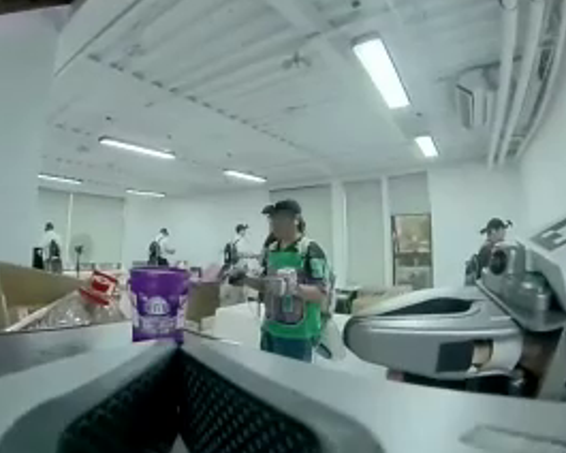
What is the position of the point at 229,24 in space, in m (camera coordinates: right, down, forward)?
(-0.308, -1.453, 2.059)

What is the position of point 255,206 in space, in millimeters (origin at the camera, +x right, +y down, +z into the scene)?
(-470, -351, 5705)

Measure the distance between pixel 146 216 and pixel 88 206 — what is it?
1.11m

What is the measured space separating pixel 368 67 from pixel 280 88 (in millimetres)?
1192

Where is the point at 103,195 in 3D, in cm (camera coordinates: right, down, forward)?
(-320.8, -52.3, 520.4)

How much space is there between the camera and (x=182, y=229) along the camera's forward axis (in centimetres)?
550.4

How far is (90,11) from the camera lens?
1.35 m

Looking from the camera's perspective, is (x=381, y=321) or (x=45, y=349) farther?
(x=45, y=349)

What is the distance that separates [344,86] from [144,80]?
1972 millimetres

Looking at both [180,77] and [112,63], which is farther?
[180,77]

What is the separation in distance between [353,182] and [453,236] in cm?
196.4

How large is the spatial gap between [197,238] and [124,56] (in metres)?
3.67

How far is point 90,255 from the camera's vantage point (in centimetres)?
490.9

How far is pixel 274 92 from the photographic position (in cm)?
320.8

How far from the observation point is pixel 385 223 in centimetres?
602.2

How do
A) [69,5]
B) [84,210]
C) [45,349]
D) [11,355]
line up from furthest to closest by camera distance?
[84,210] > [69,5] > [45,349] > [11,355]

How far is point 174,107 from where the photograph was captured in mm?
3296

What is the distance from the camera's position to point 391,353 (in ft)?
0.65

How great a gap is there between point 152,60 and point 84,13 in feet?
3.42

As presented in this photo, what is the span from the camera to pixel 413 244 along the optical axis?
5.98 metres

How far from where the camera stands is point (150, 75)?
261.3 cm

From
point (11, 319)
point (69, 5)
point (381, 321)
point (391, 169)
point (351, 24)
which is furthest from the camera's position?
point (391, 169)

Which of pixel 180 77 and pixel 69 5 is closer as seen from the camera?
pixel 69 5
